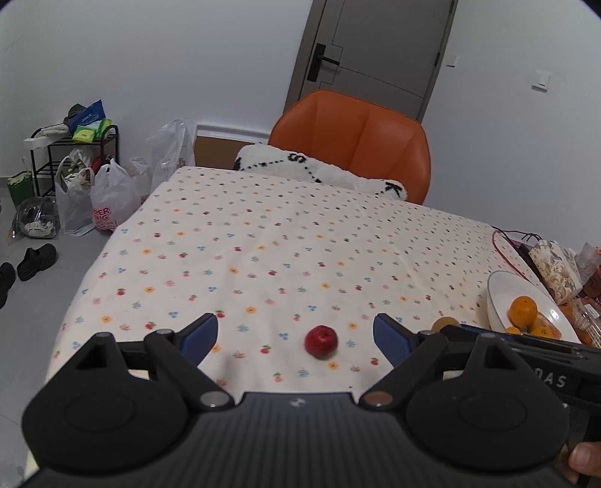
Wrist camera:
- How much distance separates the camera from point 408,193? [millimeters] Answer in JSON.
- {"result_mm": 720}
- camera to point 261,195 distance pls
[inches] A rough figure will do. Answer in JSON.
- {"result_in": 16}
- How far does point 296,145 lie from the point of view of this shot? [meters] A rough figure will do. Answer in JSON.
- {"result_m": 0.77}
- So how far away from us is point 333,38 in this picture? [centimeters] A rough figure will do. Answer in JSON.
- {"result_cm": 123}
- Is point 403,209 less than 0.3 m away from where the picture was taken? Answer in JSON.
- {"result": false}
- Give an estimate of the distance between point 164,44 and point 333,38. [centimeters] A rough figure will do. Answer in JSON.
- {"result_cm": 95}
